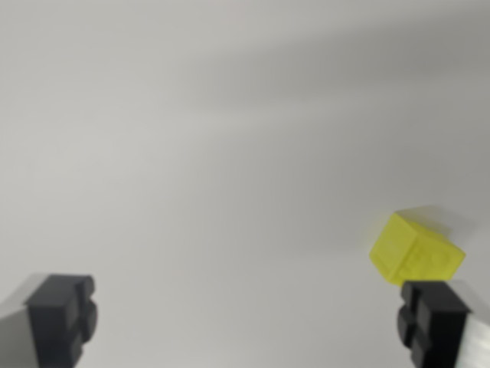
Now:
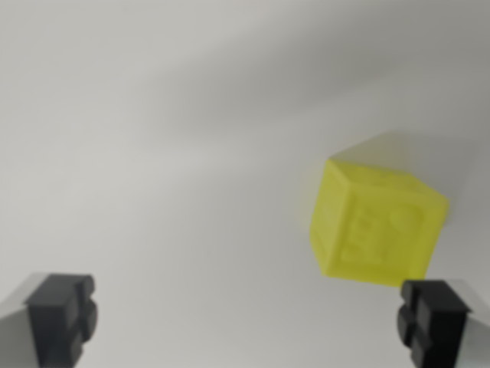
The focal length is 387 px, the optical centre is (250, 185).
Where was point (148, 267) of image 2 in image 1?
[262, 254]
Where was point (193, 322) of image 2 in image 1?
[278, 296]
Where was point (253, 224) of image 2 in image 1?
[336, 241]
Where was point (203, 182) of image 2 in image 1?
[313, 209]
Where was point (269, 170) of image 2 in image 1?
[356, 211]
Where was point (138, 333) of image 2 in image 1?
[240, 296]
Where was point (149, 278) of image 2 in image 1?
[260, 261]
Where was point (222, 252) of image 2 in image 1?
[311, 255]
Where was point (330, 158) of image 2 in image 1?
[395, 212]
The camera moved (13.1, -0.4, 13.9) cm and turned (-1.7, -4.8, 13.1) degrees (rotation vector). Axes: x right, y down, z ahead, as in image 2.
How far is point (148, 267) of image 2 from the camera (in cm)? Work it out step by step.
Same point in image 1: (262, 254)
Lens distortion: small
With the camera's turn undone = (262, 254) rotated by (1.7, 4.8, -13.1) degrees = (308, 235)
Parallax in x = 308 − 148 = 160 px
Pixels from centre = 308 − 250 = 58 px
Depth = (focal length × move right − pixels from centre × move ahead) ÷ parallax = (387 × 13.1 − 58 × 13.9) ÷ 160 = (5069.7 − 806.2) ÷ 160 = 4263.5 ÷ 160 = 26.6 cm
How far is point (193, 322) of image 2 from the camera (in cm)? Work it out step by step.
Same point in image 1: (278, 296)
Lens distortion: small
With the camera's turn undone = (278, 296) rotated by (1.7, 4.8, -13.1) degrees = (334, 272)
Parallax in x = 334 − 193 = 141 px
Pixels from centre = 334 − 250 = 84 px
Depth = (focal length × move right − pixels from centre × move ahead) ÷ parallax = (387 × 13.1 − 84 × 13.9) ÷ 141 = (5069.7 − 1167.6) ÷ 141 = 3902.1 ÷ 141 = 27.7 cm
